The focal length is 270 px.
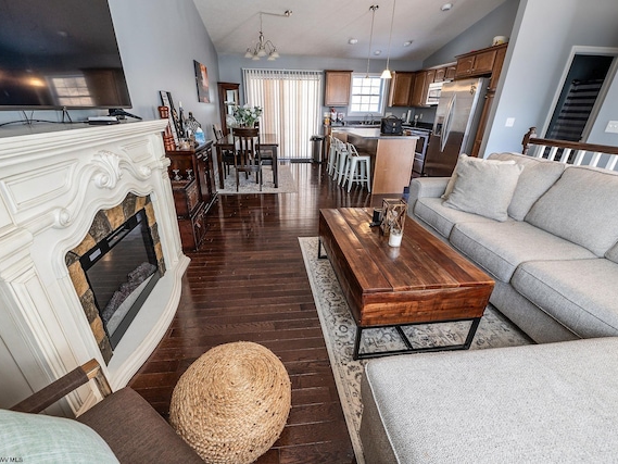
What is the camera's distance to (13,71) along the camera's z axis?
1010 mm

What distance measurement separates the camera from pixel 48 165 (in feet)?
3.16

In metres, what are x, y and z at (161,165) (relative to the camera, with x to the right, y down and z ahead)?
(-1.11, -0.50, 1.96)

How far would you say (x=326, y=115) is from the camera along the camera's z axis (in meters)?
7.06

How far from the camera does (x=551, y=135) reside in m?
4.30

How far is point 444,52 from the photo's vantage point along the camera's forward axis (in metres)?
6.02

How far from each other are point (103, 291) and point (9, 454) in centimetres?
123

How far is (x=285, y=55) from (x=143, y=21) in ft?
15.8

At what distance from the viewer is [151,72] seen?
250cm

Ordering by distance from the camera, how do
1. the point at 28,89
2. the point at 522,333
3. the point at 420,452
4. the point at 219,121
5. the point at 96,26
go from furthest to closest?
1. the point at 219,121
2. the point at 522,333
3. the point at 96,26
4. the point at 28,89
5. the point at 420,452

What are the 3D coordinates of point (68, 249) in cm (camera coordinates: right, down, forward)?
(-98, 7, 105)

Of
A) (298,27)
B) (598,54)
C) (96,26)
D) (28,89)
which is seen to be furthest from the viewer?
(298,27)

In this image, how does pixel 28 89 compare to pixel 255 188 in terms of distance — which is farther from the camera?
pixel 255 188

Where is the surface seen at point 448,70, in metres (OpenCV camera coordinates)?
(2.74, -3.21, 5.40)

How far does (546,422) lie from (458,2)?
591 cm

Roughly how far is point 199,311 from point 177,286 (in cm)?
33

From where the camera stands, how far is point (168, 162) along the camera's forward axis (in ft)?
6.75

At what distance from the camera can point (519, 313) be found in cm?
169

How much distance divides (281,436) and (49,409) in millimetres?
922

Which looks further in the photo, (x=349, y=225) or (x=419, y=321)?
(x=349, y=225)

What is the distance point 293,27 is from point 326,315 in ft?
17.9

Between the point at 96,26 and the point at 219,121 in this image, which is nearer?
the point at 96,26

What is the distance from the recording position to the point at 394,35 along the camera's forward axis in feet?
18.1
